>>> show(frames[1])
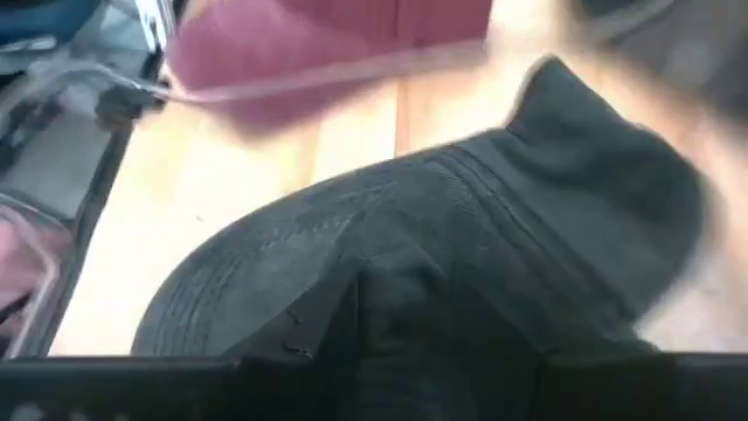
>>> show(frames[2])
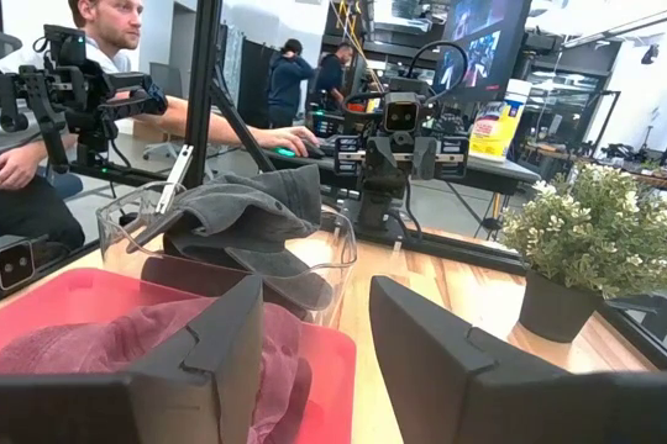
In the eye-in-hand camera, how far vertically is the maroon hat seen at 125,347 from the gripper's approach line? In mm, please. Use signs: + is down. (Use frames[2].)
+121
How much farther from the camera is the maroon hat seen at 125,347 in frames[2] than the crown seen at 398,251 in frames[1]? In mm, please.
111
